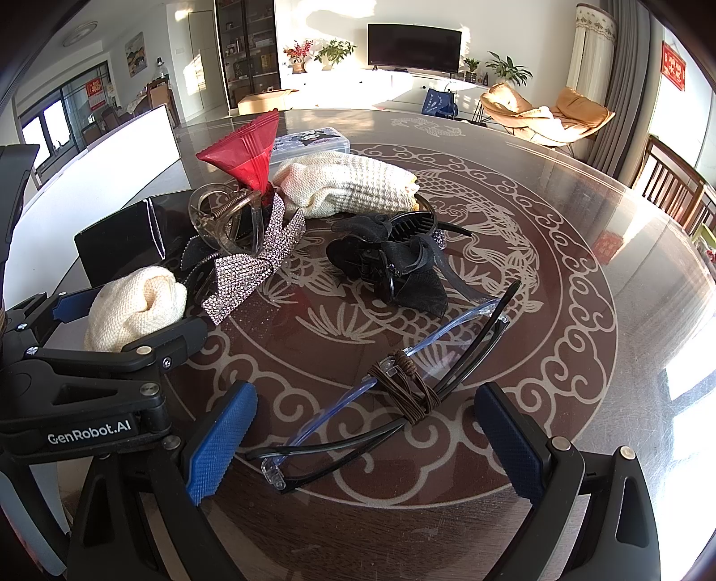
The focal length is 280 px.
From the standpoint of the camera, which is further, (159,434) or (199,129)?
(199,129)

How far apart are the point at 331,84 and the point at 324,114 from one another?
2.511 metres

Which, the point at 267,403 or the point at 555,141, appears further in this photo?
the point at 555,141

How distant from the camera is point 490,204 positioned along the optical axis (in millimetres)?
212

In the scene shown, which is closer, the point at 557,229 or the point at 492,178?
the point at 557,229

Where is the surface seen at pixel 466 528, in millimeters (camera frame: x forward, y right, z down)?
(79, 42, 91)

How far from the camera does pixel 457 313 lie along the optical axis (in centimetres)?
14.3

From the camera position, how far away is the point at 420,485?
0.305 ft

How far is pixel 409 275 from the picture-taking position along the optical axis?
135 millimetres

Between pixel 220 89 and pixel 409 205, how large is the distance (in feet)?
15.088

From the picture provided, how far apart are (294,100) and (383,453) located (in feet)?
9.824

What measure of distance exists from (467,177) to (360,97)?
2.691 m

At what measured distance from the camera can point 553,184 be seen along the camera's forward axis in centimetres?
25.6

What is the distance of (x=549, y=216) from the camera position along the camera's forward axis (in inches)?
8.21

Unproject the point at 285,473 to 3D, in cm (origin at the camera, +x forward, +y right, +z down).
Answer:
(9.5, -3.2, 6.9)

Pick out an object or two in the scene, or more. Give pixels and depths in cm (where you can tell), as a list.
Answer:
- black bow hair clip [389,263]: 12.5 cm
- sock [134,307]: 9.4 cm
- brown hair tie [412,383]
- rhinestone bow [254,263]: 13.6 cm
- red packet [245,151]: 11.2 cm
- round glass-topped table [581,250]

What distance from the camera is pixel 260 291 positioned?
0.153 m

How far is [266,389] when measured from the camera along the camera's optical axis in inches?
4.66
